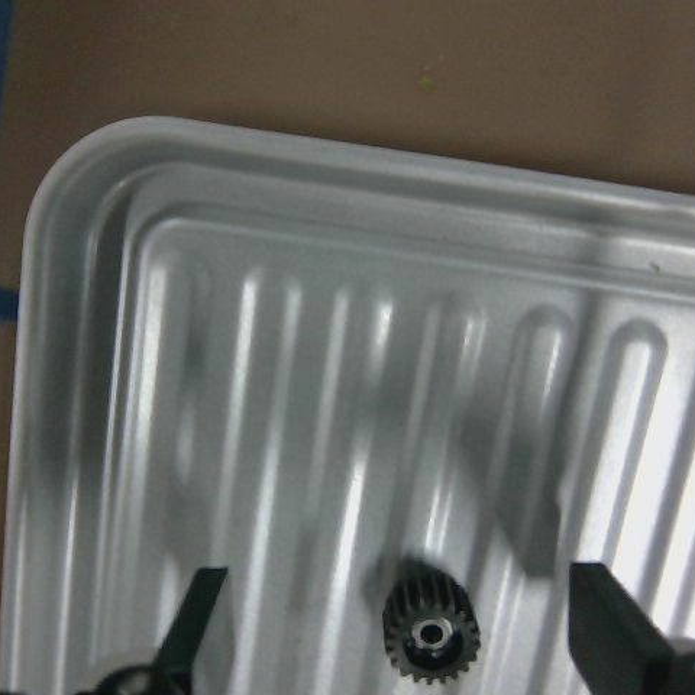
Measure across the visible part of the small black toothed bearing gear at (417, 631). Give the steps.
True span ≈ 2.0 cm
Edges: (386, 642), (472, 614)
Apparent span = √((472 − 386)² + (642 − 614)²) = 90 px
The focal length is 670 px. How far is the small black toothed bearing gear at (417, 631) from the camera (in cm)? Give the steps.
Depth = focal length × true span ÷ apparent span = 670 × 2.0 ÷ 90 = 14.9 cm
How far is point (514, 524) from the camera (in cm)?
15.5
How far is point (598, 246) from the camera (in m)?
0.14
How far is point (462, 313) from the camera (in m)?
0.15
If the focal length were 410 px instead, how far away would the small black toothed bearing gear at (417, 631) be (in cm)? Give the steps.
Depth = focal length × true span ÷ apparent span = 410 × 2.0 ÷ 90 = 9.1 cm
